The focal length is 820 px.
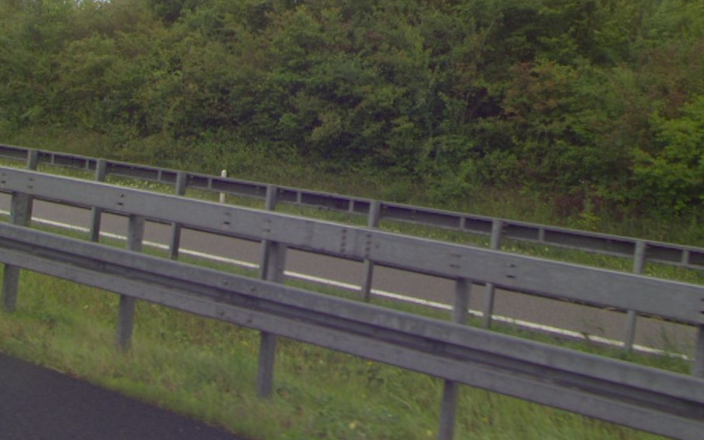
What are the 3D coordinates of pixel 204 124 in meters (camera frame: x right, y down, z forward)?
(-4.98, -3.11, 27.39)

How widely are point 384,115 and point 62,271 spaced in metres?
18.7

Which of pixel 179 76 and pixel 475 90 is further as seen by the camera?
pixel 179 76

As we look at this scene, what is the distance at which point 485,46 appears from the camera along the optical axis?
24.1 meters

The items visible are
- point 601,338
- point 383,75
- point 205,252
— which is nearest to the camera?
point 601,338

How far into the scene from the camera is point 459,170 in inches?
931

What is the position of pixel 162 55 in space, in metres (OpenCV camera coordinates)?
(-6.94, -5.80, 29.33)

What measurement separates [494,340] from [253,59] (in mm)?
20148

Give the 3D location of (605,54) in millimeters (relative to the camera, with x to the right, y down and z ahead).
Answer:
(7255, -4597, 23738)

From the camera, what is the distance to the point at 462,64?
23757 mm

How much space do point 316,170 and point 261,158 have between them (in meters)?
1.93

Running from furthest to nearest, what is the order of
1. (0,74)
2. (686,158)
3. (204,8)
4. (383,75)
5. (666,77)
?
(0,74) > (204,8) > (383,75) > (666,77) > (686,158)

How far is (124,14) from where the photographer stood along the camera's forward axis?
103 feet

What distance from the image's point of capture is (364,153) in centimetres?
2479

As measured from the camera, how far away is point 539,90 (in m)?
22.2

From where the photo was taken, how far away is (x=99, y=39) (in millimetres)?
29712

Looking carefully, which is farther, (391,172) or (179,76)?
(179,76)

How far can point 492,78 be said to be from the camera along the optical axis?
80.2ft

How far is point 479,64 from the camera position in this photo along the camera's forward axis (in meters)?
24.9

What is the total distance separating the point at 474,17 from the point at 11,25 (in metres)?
20.6

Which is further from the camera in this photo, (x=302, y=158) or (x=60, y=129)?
(x=60, y=129)

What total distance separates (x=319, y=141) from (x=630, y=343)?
17.9 meters

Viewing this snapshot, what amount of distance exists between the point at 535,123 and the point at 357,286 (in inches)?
515
